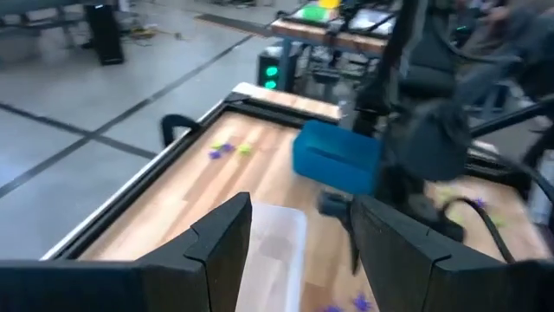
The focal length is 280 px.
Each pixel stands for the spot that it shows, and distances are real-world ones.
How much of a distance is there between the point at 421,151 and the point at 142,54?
3.640m

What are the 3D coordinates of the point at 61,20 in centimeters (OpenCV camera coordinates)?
(-244.9, -155.1, 312.1)

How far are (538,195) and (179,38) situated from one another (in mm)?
4070

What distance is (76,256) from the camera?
0.396 m

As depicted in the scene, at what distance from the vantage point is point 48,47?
10.126ft

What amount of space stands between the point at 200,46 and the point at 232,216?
3.937 m

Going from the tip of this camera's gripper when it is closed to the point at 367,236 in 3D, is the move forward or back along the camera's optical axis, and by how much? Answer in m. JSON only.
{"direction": "back", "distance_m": 0.020}

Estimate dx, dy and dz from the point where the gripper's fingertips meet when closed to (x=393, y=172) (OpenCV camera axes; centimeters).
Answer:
(12.4, -0.2, 21.8)

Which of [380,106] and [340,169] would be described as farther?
[380,106]

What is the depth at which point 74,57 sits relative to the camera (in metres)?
2.977

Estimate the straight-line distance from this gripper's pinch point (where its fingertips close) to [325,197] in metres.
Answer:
0.292

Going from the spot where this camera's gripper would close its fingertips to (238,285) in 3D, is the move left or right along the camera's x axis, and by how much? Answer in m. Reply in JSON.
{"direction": "left", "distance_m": 0.022}

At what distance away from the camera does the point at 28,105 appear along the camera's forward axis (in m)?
2.191

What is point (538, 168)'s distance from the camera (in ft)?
1.911

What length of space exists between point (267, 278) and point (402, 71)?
0.331 m

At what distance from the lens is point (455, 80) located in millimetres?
317

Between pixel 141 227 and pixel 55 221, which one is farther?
pixel 55 221

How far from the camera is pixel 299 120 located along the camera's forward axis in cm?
74.0

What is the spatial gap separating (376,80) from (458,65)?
271mm

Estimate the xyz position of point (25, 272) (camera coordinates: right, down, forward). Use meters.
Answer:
(-0.032, 0.014, 0.035)

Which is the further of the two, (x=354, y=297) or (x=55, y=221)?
(x=55, y=221)

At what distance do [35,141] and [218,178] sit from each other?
6.559 ft

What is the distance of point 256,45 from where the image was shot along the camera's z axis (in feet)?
12.654

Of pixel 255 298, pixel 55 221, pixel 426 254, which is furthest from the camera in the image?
pixel 55 221

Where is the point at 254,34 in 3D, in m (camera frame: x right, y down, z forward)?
(-0.373, -1.873, 4.225)

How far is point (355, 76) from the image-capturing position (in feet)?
8.571

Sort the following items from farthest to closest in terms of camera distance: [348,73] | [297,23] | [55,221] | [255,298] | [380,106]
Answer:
[348,73]
[297,23]
[55,221]
[380,106]
[255,298]
